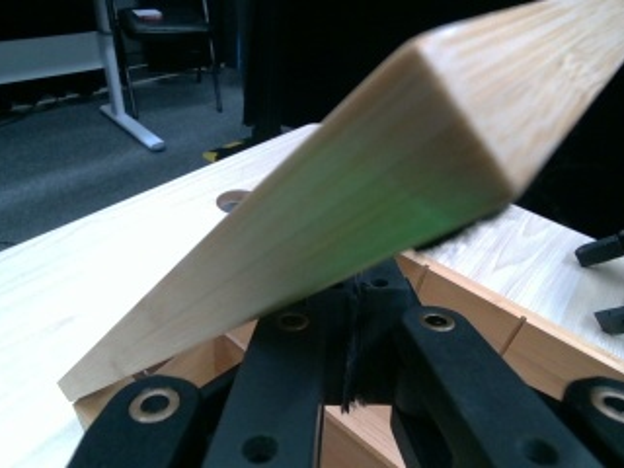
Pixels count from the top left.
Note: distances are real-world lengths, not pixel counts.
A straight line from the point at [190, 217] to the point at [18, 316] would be 17.7cm long.
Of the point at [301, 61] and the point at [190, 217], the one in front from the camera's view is the point at [190, 217].
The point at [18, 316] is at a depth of 31.8cm.
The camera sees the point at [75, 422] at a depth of 26.2cm.
